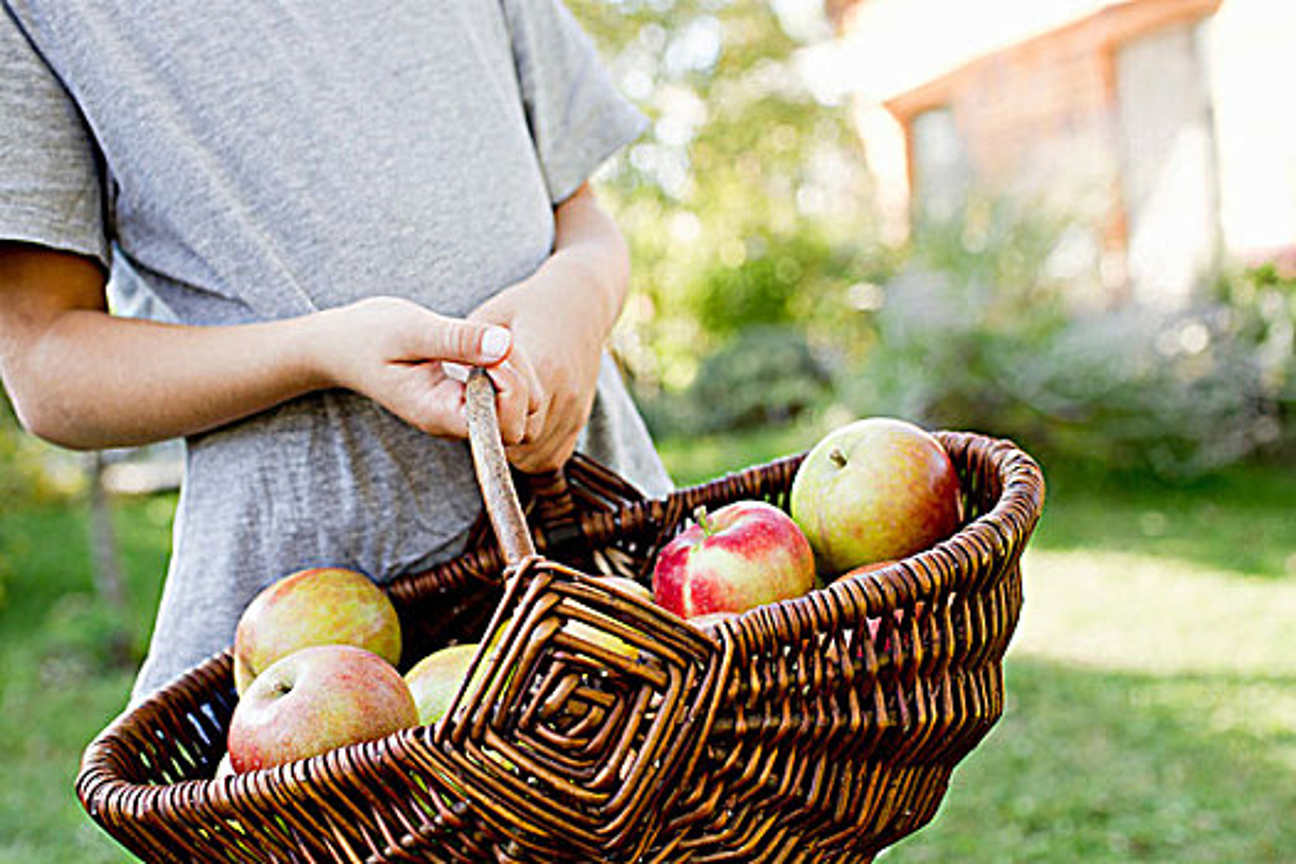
- Work out how far the basket handle at (x=494, y=470) is from the camera's viewpoint.
A. 80 cm
B. 171 cm
C. 37 cm
- A. 80 cm
- Length of the straight line joining the apple at (x=317, y=707) and point (x=487, y=134)?
A. 35 cm
B. 67 cm
- A. 35 cm
- Compute the depth of point (x=188, y=87) in camera coordinates.
A. 167 cm
B. 52 cm
C. 94 cm
- C. 94 cm
- What's the distance to the apple at (x=317, y=707) from the camera position?
A. 53 cm
B. 80 cm
C. 23 cm
D. 35 cm
- B. 80 cm
- Please give distance of the basket handle at (x=494, y=470) from point (x=188, y=87).
A. 28 cm
B. 88 cm
C. 50 cm
D. 16 cm
- A. 28 cm
- Give me the direct distance from point (x=373, y=132) to point (x=327, y=80).
A. 30 cm
B. 7 cm
C. 3 cm
D. 15 cm
- C. 3 cm
